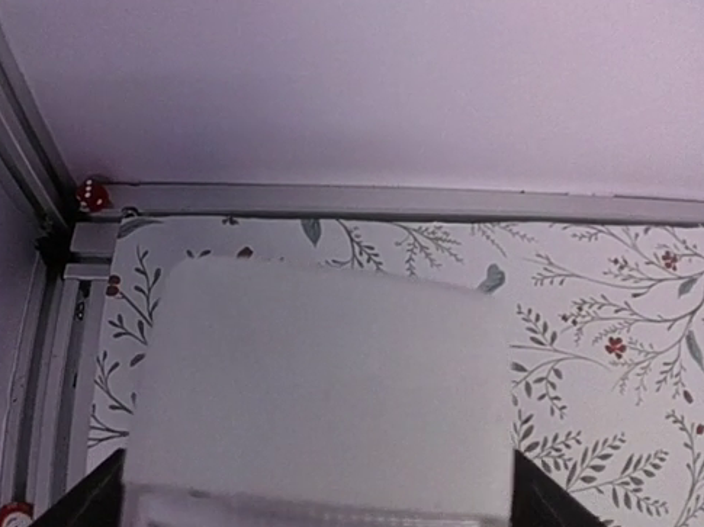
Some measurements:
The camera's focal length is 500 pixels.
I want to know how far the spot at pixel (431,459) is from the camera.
about 7 cm

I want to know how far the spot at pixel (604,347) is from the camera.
about 27 cm

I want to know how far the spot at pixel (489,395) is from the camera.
about 7 cm

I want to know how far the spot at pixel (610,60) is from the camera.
about 22 cm

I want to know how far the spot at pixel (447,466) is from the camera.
about 7 cm

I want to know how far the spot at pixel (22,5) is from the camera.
about 17 cm

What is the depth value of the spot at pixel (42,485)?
about 21 cm

